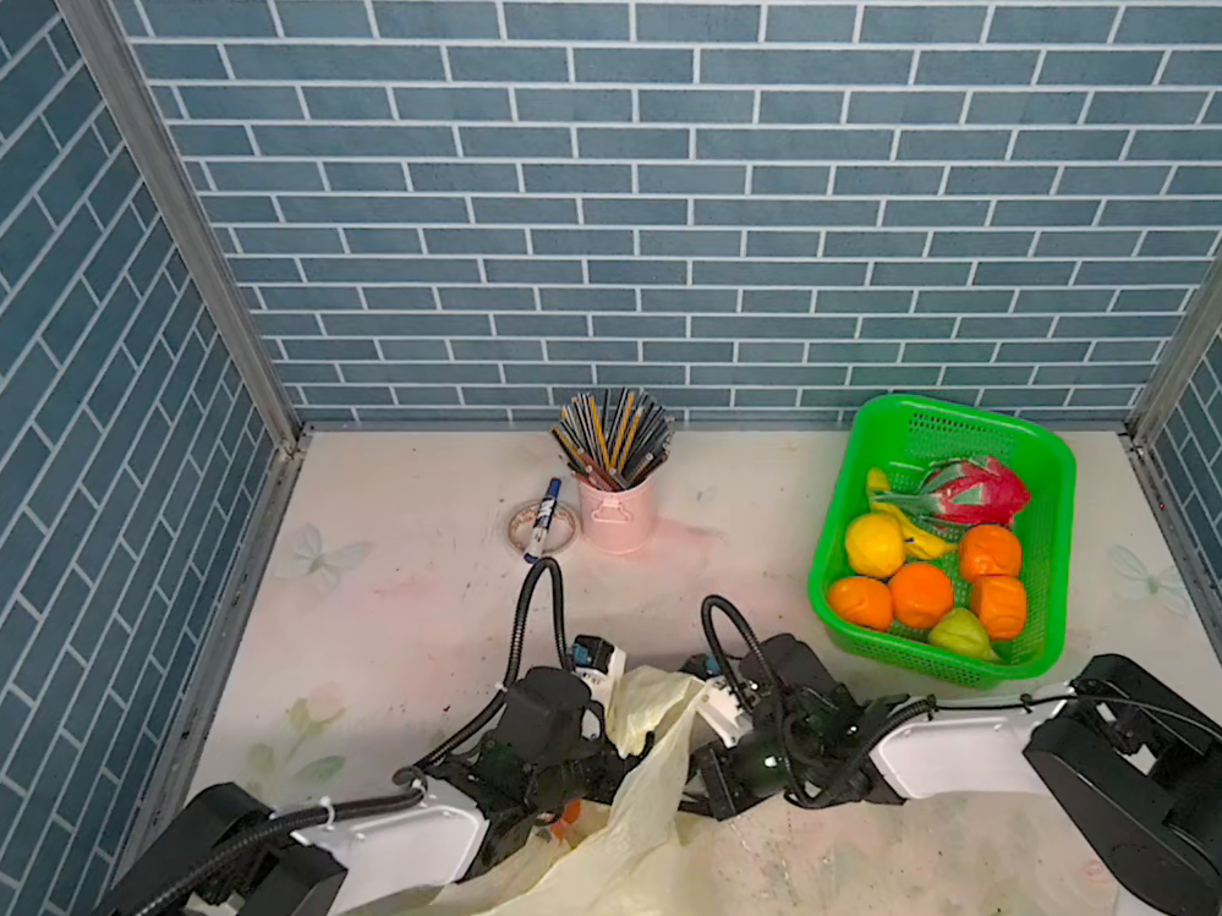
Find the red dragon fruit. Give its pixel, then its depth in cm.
(966, 491), 106.5 cm
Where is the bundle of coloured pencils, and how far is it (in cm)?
(615, 440), 105.6 cm
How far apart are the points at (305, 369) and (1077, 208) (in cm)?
97.4
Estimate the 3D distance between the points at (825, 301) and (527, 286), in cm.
36.6
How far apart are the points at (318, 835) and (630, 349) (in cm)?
78.5
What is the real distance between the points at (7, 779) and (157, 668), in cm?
22.9
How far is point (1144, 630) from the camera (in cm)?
104.6
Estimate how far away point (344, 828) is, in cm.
51.7
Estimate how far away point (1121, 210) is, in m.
1.020
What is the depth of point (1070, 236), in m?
1.048
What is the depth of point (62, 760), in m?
0.818
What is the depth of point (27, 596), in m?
0.770
